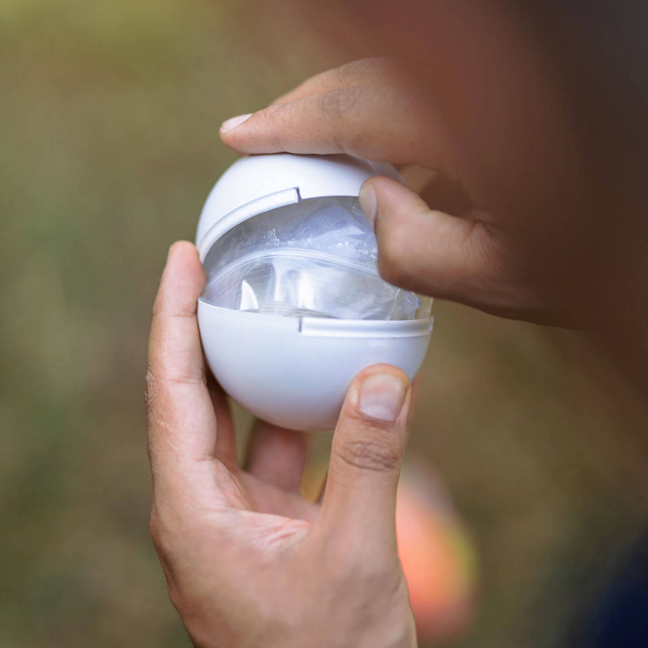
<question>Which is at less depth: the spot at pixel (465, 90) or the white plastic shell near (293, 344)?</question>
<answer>the spot at pixel (465, 90)</answer>
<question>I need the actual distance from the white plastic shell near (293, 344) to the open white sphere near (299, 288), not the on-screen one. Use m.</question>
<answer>0.018 meters</answer>
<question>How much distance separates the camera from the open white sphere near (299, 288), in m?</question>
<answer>0.279 meters</answer>
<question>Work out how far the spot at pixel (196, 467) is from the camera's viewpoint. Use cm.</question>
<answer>29.0 centimeters</answer>
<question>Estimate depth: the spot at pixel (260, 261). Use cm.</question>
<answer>28.4 centimeters</answer>
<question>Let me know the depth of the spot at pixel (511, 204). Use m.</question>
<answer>0.243 meters</answer>
